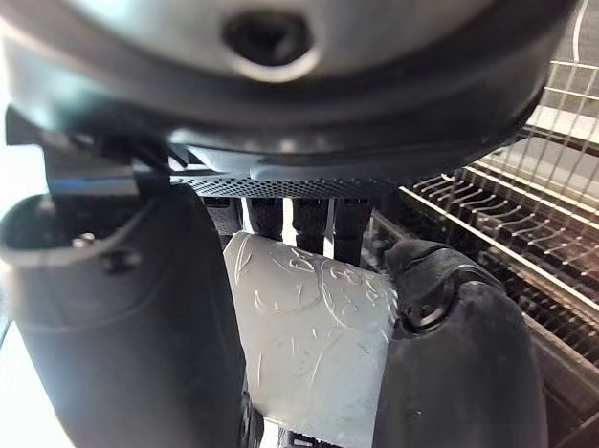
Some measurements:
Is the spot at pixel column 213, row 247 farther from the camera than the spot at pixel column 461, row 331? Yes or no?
No
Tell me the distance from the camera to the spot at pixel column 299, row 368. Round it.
Approximately 3 inches
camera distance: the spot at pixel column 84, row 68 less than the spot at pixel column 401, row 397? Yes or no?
Yes
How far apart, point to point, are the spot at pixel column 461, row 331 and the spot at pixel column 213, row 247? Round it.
Approximately 3 inches
